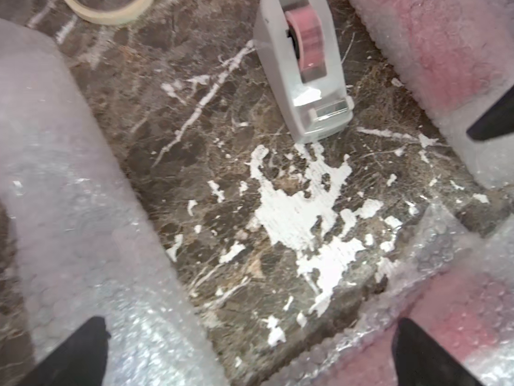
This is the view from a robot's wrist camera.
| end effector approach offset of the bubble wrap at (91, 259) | 9 cm |
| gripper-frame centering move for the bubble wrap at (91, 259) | 10 cm to the left, 6 cm down |
